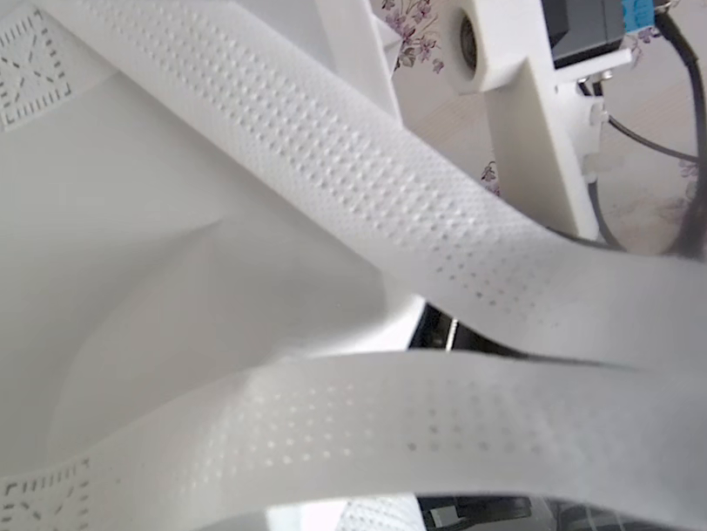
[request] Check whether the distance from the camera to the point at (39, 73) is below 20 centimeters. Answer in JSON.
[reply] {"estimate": true}
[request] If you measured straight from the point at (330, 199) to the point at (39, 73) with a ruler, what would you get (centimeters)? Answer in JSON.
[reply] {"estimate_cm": 8}
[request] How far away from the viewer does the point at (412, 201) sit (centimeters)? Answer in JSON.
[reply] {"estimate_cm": 10}
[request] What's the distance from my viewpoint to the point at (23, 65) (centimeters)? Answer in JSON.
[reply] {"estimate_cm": 13}
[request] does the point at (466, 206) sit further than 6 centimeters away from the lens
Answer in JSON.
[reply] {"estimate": true}
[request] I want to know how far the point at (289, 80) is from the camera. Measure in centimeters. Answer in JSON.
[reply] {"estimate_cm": 11}
